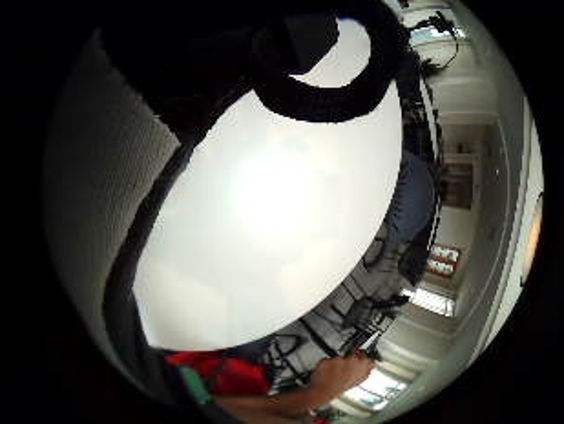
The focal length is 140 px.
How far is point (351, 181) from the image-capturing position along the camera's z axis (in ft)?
0.56

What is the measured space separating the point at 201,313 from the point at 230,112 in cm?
20.6

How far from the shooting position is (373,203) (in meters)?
0.22

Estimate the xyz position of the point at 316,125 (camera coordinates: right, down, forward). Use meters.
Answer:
(0.038, -0.097, 0.134)

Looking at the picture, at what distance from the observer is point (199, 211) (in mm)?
105

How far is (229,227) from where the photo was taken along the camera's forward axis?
4.61 inches

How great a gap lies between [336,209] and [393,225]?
77.6 centimetres

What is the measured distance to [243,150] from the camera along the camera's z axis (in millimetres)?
111

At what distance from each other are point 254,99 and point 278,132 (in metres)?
0.04

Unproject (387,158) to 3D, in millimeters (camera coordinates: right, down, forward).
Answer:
(220, -110, 227)

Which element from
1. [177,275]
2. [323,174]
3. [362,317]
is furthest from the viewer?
[362,317]

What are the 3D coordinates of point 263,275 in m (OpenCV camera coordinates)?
(-0.020, 0.068, 0.141)

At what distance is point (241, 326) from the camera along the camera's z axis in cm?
14.3

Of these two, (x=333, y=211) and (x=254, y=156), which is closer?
(x=254, y=156)

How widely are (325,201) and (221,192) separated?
0.370 feet

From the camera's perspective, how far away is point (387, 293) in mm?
2504

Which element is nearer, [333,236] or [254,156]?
[254,156]

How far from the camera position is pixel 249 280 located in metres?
0.14

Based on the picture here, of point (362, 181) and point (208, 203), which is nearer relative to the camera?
point (208, 203)

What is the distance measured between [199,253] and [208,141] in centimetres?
9.6

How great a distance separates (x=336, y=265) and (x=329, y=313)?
2385mm

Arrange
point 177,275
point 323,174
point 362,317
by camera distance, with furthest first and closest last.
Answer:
1. point 362,317
2. point 323,174
3. point 177,275

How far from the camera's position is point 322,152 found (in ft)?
0.46
